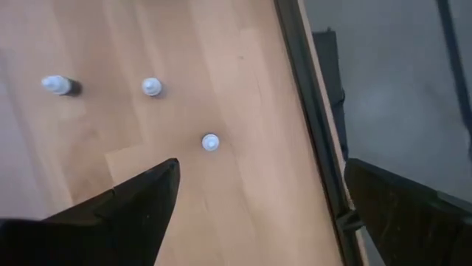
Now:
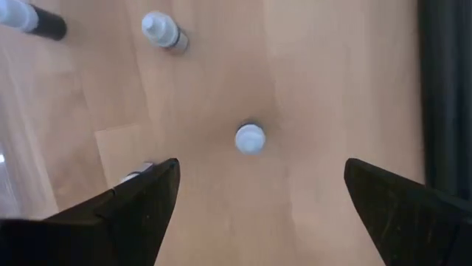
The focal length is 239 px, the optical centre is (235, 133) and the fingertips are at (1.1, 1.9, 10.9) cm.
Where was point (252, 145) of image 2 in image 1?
[213, 144]
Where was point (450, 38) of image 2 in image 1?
[306, 77]
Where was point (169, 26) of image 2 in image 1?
[158, 84]
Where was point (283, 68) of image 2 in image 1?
[224, 99]
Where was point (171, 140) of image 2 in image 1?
[159, 151]
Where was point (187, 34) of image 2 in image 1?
[164, 85]
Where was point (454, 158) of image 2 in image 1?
[323, 142]
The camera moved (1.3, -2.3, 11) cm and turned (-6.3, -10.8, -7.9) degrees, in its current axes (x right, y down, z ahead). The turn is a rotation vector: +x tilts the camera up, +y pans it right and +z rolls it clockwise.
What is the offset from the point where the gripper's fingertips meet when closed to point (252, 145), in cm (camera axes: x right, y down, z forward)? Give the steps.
In image 1: (213, 144)
Lens distortion: small
Corrected for the turn = (213, 144) rotated by (6.3, 10.8, 7.9) degrees = (259, 118)
Parallax in y = 118 - 145 = -27 px
Pixels from centre = 118 - 133 = -15 px
Depth = (focal length * move down - pixels from centre * move ahead) / parallax = (239 * (-2.3) - (-15) * 11) / (-27) = (-549.7 - (-165)) / (-27) = -384.7 / (-27) = 14.2 cm
Right of the camera = (x - centre x) * depth / focal length = (252 - 235) * 14.2 / 239 = 1.0 cm
Down from the camera = (y - centre y) * depth / focal length = (145 - 133) * 14.2 / 239 = 0.7 cm
Offset = (right, down, depth) - fingertips = (1.0, 0.7, 14.2) - (1.1, 1.9, 10.9) = (-0.1, -1.2, 3.3) cm
Between the fingers? no
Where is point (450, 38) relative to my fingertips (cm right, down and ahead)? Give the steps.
In image 1: (306, 77)
Lens distortion: small
Corrected for the turn = (306, 77) rotated by (6.3, 10.8, 7.9) degrees = (372, 57)
Parallax in x = 372 - 450 = -78 px
Pixels from centre = 372 - 235 = 137 px
Depth = (focal length * move right - pixels from centre * move ahead) / parallax = (239 * 1.3 - 137 * 11) / (-78) = (310.7 - 1507) / (-78) = -1196.3 / (-78) = 15.3 cm
Right of the camera ≈ 13.9 cm
Down from the camera ≈ -6.2 cm
Offset = (right, down, depth) - fingertips = (13.9, -6.2, 15.3) - (1.1, 1.9, 10.9) = (12.8, -8.1, 4.4) cm
Between the fingers? no
